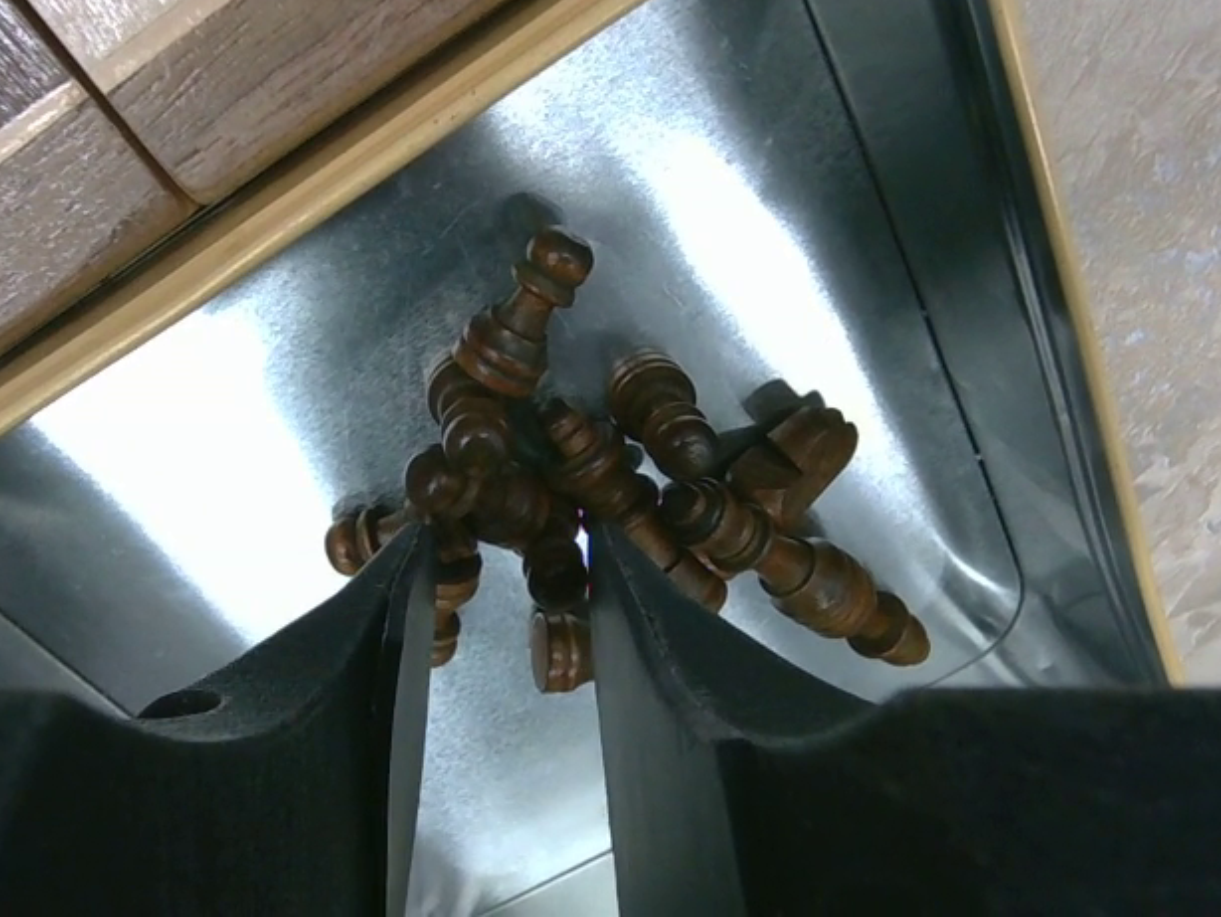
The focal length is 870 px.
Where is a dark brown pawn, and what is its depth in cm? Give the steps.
Location: (502, 345)
Endpoints: (485, 384), (568, 235)
Size in the image = √((568 − 485)² + (384 − 235)²) = 171 px
Physical size ≈ 2.8 cm
Depth = focal length × physical size ÷ size in the image = 870 × 2.8 ÷ 171 = 14.2 cm
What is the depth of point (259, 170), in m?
0.12
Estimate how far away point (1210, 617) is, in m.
0.22
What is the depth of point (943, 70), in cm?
14.4
